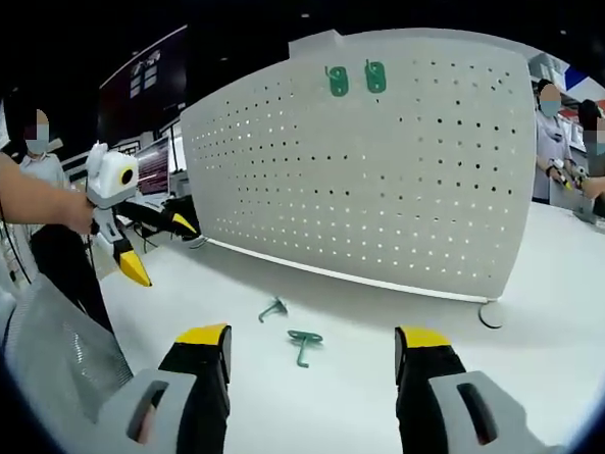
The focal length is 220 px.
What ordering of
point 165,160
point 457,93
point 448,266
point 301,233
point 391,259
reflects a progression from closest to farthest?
point 457,93 < point 448,266 < point 391,259 < point 301,233 < point 165,160

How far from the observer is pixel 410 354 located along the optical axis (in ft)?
0.225

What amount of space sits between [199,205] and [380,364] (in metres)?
0.550

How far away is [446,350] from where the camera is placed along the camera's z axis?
0.063 m

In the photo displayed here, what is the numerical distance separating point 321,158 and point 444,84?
0.675ft

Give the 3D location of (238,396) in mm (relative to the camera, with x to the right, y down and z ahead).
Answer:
(-72, 186, 176)

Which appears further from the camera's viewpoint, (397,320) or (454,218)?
(397,320)

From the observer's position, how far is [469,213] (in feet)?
0.716

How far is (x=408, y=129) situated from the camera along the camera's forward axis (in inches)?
8.86

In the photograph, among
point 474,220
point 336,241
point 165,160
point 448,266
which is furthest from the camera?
point 165,160

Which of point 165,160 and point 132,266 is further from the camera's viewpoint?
point 165,160

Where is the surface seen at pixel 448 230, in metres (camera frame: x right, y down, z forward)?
(0.195, 0.004, 0.243)

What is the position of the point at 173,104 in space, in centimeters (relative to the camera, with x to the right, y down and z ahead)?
(-43.5, -41.0, 54.5)

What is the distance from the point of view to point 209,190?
0.489m

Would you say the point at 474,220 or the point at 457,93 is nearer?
the point at 457,93

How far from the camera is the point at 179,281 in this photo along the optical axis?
15.84 inches

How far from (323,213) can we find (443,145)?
0.206 metres

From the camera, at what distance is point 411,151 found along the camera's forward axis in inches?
9.24

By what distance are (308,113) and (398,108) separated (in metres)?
0.130

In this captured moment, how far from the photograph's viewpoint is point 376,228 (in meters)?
0.302

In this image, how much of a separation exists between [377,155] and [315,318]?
24.1 cm

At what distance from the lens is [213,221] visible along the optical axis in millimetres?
528

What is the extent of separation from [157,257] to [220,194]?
0.286 metres
